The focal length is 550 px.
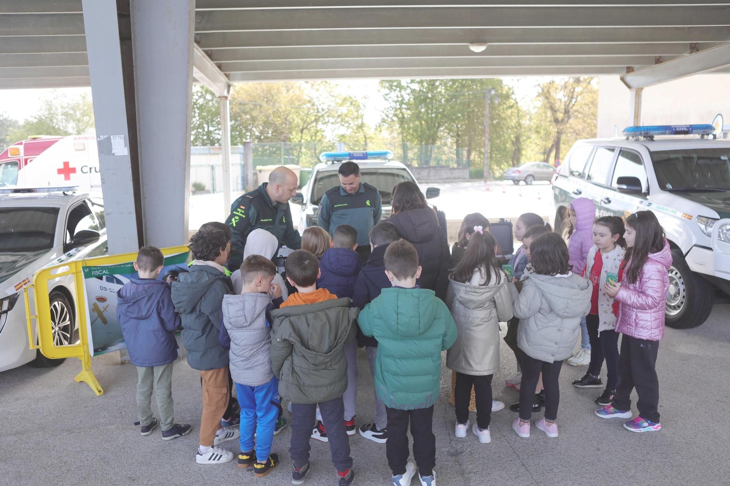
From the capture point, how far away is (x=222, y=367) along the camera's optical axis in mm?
3742

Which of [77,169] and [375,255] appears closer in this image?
[375,255]

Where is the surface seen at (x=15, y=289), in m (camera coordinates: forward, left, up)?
(4.99, 3.16, -0.42)

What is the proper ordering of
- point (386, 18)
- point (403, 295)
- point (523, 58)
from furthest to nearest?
point (523, 58), point (386, 18), point (403, 295)

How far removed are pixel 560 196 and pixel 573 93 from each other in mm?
48733

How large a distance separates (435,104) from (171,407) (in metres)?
43.7

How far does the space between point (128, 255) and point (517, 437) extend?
11.9ft

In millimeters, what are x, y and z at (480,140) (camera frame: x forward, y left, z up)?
(47219, -9902, 8763)

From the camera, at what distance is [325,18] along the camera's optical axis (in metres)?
8.66

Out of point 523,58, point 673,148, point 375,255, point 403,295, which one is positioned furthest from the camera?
point 523,58

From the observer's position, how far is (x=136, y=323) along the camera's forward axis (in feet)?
12.8

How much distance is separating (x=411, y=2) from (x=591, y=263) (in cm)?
504

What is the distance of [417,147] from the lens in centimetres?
3656

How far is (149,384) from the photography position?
4012 mm

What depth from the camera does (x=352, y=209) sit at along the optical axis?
5.68 m

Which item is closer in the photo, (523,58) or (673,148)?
(673,148)

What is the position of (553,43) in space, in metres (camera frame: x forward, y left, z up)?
(10.30, -3.52, 3.72)

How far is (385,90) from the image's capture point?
4525 centimetres

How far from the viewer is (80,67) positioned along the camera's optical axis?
39.6ft

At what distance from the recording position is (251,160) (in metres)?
31.0

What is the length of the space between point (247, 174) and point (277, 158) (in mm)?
2074

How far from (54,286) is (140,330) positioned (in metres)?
2.08

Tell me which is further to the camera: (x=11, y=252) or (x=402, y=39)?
(x=402, y=39)
